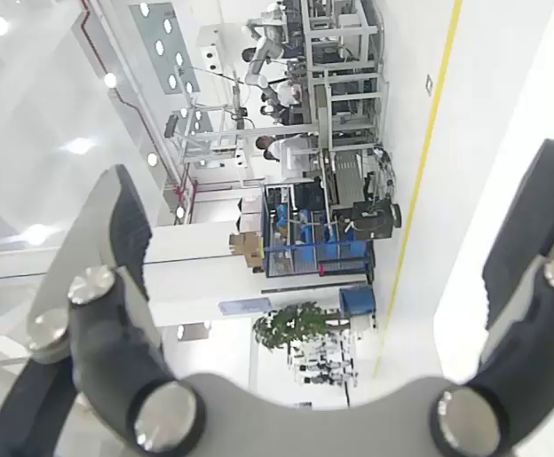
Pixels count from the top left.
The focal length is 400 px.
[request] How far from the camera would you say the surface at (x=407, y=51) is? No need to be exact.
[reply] ~2.9 m
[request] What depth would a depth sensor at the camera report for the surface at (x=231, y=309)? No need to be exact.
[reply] ~5.9 m
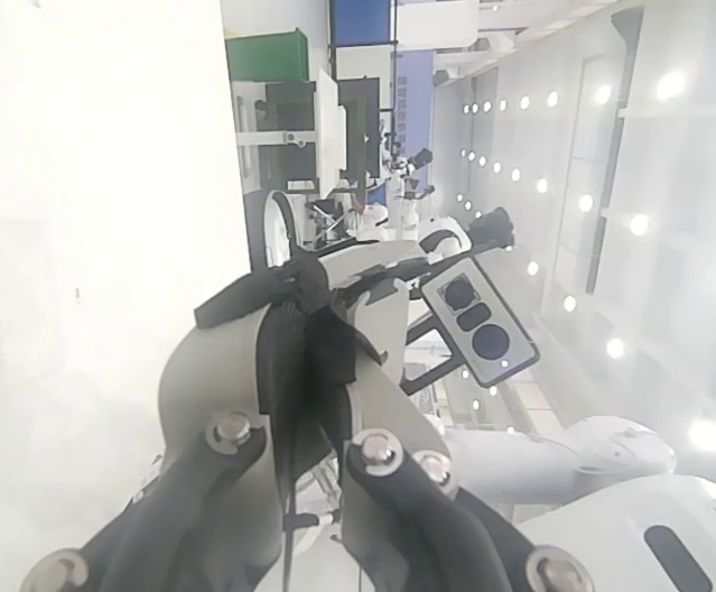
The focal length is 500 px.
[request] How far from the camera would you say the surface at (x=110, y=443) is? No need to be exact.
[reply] ~0.4 m
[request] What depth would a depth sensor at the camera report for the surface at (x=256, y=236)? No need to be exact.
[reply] ~2.5 m
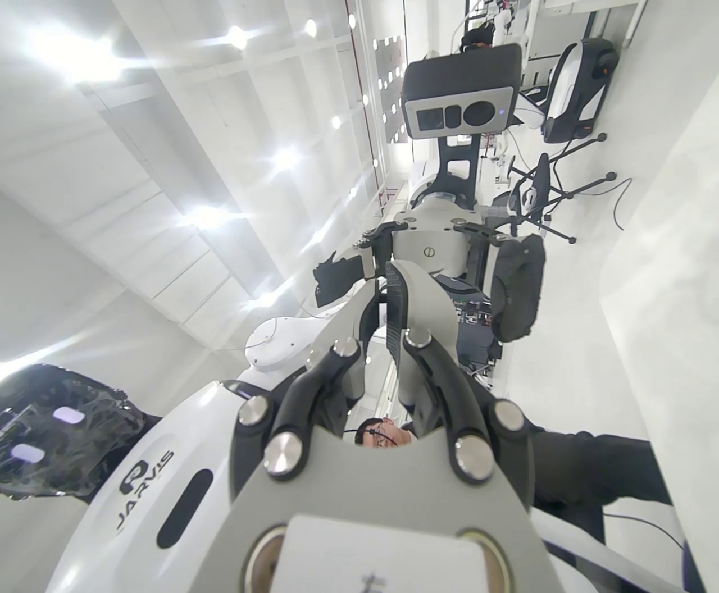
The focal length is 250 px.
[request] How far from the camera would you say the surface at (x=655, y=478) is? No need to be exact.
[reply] ~0.6 m
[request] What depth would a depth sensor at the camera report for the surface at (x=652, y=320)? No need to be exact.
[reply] ~0.3 m
